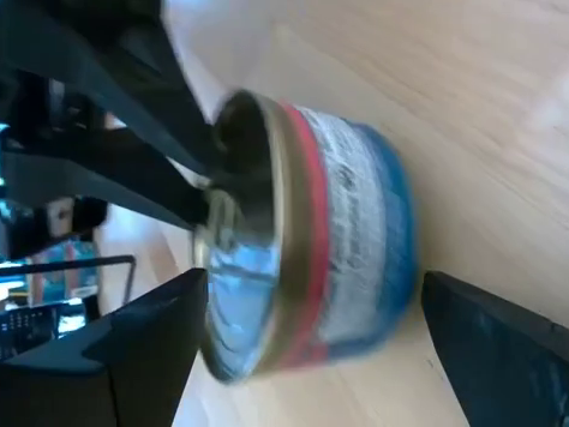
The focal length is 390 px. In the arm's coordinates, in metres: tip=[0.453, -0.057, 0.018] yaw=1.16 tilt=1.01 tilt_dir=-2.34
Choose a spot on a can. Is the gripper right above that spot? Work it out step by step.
Can: pixel (305, 241)
Going straight down, the gripper lands at: (389, 270)
Error right in the image: about 0.016 m (as if seen from straight overhead; perspective puts the point's pixel left of the landing spot)
Error up in the image: about 0.013 m
Image right, in the arm's axes = (cos(yaw), sin(yaw)) = (cos(1.16), sin(1.16)) = (0.399, 0.917)
Image up, in the arm's axes = (-sin(yaw), cos(yaw)) = (-0.917, 0.399)
Move = error right * image right + error up * image up = 0.016 * (0.399, 0.917) + 0.013 * (-0.917, 0.399) = (-0.006, 0.020) m
Goal = tip + move = (0.453, -0.057) + (-0.006, 0.020) = (0.447, -0.037) m
Distance to move = sqrt((-0.006)^2 + 0.020^2) = 0.021 m
Lined up (within 0.02 m)? 0.021 >= 0.02, so no
